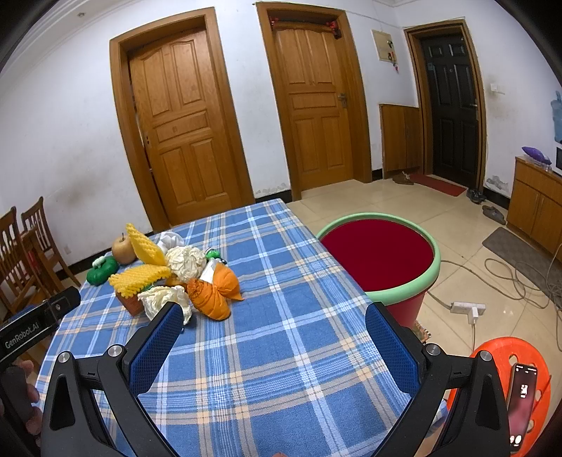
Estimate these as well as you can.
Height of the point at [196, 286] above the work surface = 4.4 cm
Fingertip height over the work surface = 9.7 cm
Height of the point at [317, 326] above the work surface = 0.0 cm
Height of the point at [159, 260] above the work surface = 6.3 cm
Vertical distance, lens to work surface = 19.3 cm
